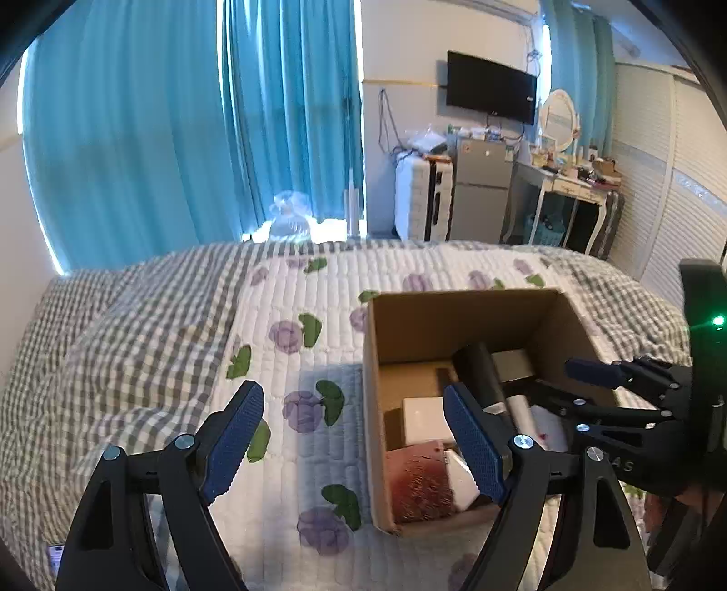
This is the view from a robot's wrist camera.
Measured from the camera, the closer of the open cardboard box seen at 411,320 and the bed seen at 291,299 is the open cardboard box.
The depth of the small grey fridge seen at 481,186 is 59.3 inches.
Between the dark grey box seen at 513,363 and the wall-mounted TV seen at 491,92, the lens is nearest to the dark grey box.
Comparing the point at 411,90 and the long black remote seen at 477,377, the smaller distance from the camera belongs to the long black remote seen at 477,377.
